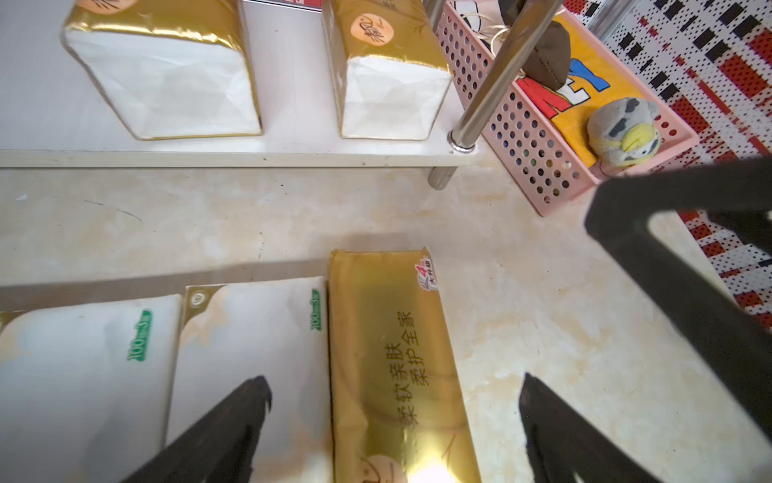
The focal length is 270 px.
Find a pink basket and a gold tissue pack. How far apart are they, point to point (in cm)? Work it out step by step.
Pink basket: at (545, 166), depth ≈ 32.8 cm
Gold tissue pack: at (400, 425), depth ≈ 14.8 cm
Offset across the image ≈ 25.4 cm
Depth offset = 32.8 − 14.8 = 18.0 cm
Total distance = √(offset across the image² + depth offset²) = √(25.4² + 18.0²) = 31.1 cm
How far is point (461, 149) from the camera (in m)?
0.274
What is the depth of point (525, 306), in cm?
29.3
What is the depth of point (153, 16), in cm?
14.6
